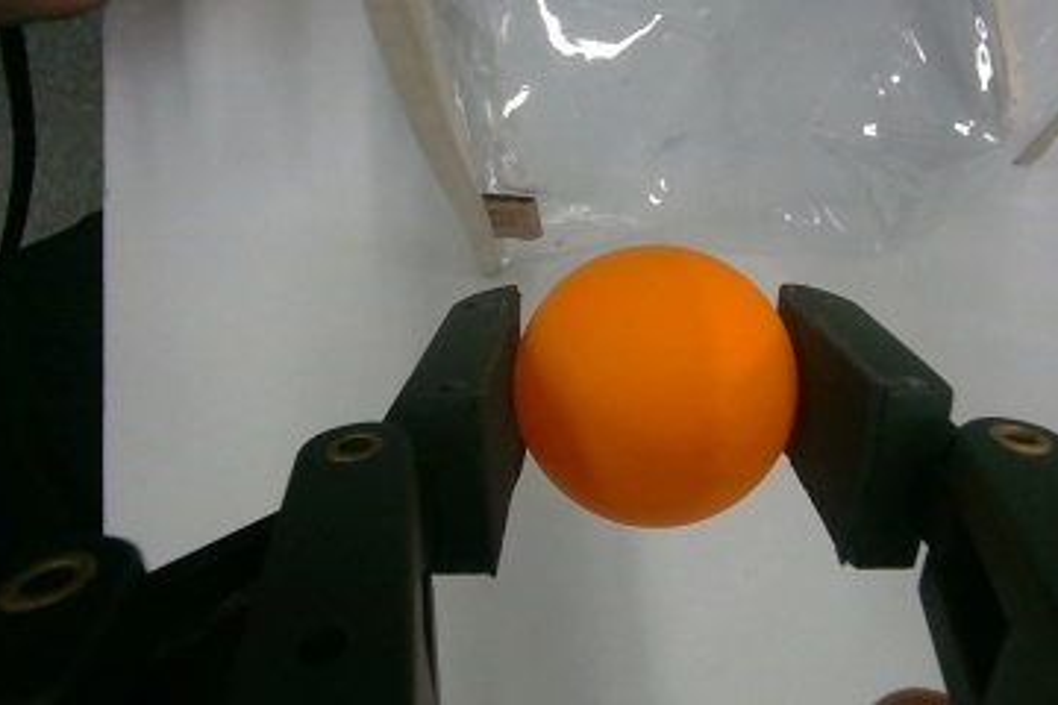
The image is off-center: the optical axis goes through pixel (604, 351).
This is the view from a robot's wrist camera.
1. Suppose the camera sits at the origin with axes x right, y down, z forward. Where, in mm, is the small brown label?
(-30, -47, 212)
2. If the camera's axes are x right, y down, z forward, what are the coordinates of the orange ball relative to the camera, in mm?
(7, 2, 88)
